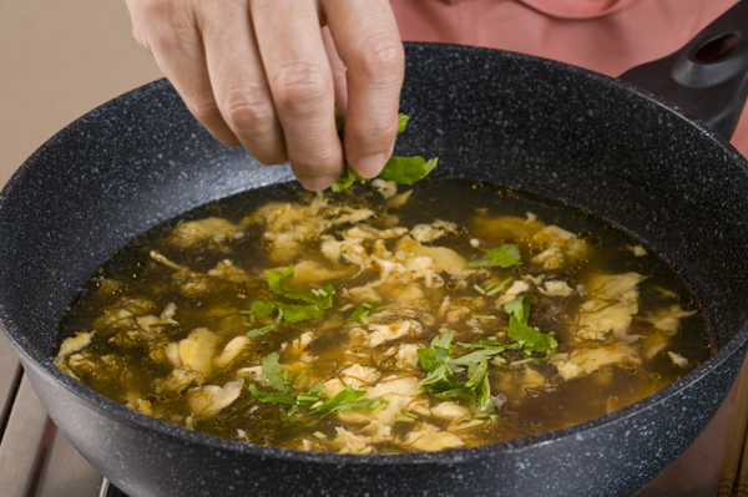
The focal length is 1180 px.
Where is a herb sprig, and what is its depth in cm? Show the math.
Location: (307, 399)
Opposite edges: (251, 384), (384, 406)
Size in the image = sqrt((384 - 251)^2 + (406 - 384)^2) = 135 px
Real size: about 4.6 cm
Distance from the camera = focal length * real size / size in the image = 1180 * 4.6 / 135 = 40.2 cm
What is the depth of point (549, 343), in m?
0.43
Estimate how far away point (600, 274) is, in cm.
46.9
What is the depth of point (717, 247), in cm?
45.9
